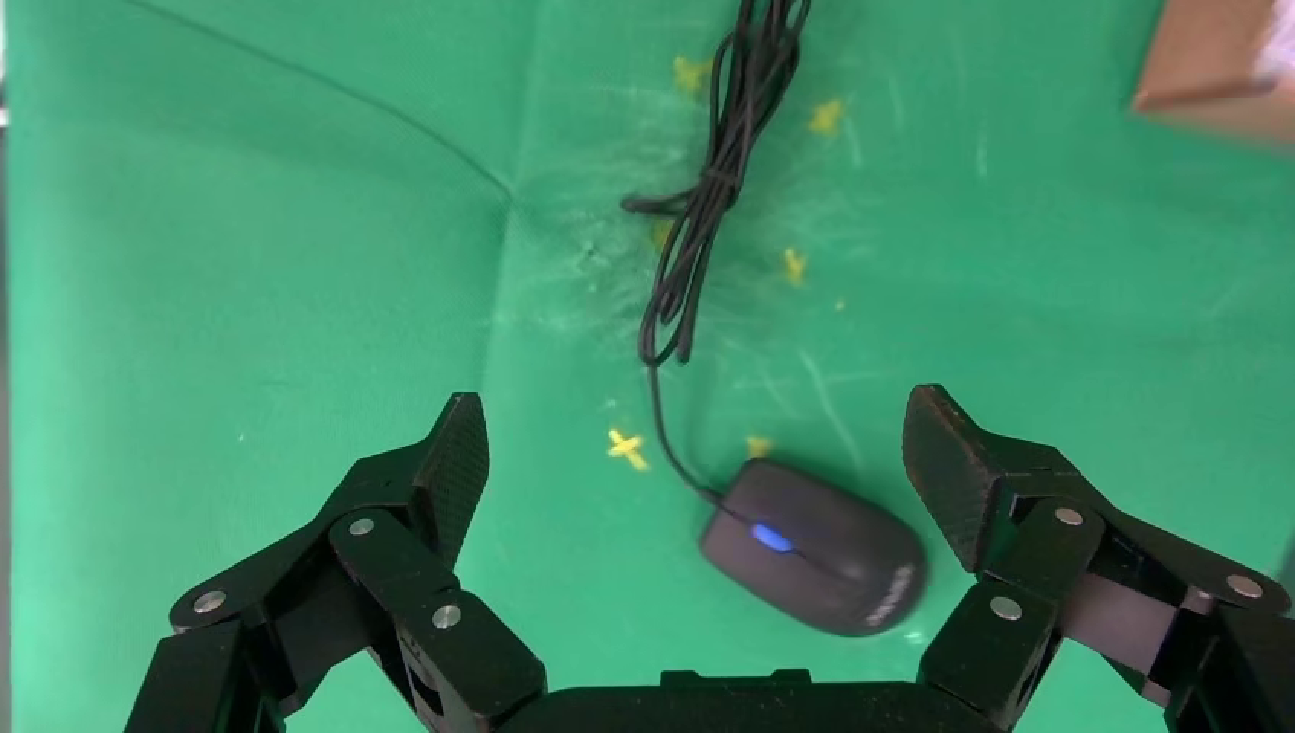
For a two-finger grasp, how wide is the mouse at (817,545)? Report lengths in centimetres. Looks like 6.2 centimetres.
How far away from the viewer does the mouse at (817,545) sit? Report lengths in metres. I'd estimate 0.291 metres.
